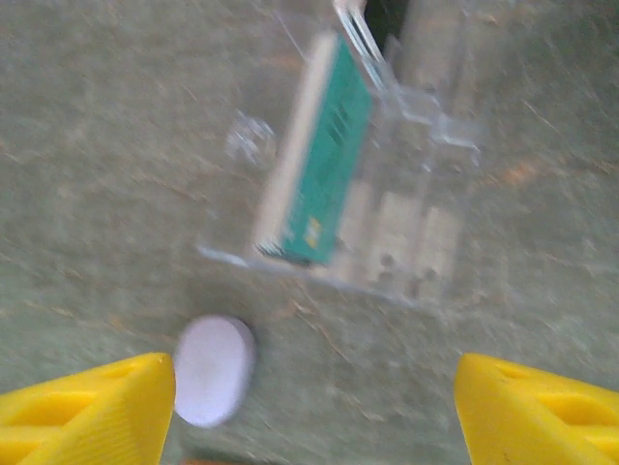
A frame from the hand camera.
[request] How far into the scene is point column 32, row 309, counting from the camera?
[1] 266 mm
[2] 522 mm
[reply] 1
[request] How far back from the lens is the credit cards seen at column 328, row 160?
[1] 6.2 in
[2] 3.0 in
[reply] 1
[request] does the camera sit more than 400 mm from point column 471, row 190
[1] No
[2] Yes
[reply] 1
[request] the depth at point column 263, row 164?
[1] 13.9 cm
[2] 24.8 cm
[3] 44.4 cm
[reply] 2
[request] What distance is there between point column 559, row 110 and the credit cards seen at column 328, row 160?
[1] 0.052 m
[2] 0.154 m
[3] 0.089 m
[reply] 2
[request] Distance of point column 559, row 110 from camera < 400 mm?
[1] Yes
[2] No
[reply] 1
